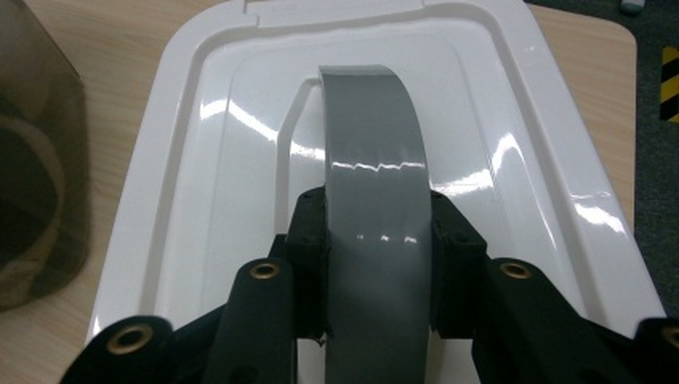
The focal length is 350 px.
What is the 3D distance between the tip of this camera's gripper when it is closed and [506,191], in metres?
0.05

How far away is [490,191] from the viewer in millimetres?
115

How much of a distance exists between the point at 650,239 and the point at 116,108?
114.9 cm

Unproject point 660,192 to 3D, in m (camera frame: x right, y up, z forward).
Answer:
(0.868, 0.001, 0.929)

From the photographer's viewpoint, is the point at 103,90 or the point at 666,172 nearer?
the point at 103,90

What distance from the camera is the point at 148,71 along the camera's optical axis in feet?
0.96

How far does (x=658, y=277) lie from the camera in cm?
82.7

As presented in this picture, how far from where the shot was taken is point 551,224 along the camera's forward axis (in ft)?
0.34

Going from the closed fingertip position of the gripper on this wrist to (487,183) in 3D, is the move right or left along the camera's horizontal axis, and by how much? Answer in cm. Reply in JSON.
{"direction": "right", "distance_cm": 4.1}

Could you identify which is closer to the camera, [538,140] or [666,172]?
[538,140]

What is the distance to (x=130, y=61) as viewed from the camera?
0.30 meters

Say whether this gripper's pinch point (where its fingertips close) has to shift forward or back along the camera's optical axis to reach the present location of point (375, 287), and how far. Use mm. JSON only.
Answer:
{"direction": "back", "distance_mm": 39}

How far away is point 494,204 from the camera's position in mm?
112

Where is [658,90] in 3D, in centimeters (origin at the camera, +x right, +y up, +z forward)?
(101.6, 32.5, 109.3)

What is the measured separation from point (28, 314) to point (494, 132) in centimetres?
26.5

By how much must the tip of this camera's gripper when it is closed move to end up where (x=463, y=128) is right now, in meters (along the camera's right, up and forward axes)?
(0.038, 0.032, 0.017)

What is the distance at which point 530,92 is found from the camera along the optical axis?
0.399ft

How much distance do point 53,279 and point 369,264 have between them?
0.716 ft

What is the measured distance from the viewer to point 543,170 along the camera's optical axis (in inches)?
4.39

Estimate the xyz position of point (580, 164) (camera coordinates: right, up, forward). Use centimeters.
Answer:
(7.6, 0.9, 10.8)

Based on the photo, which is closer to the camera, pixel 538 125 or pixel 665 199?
pixel 538 125

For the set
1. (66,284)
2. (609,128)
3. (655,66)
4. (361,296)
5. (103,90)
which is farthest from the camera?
(655,66)

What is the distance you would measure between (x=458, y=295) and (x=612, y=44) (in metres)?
0.34

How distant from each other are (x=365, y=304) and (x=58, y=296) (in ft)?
0.72

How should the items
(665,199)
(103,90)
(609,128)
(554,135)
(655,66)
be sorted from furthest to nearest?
(655,66) → (665,199) → (103,90) → (609,128) → (554,135)

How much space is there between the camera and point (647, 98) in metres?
1.08

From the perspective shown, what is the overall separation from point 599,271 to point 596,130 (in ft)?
0.69
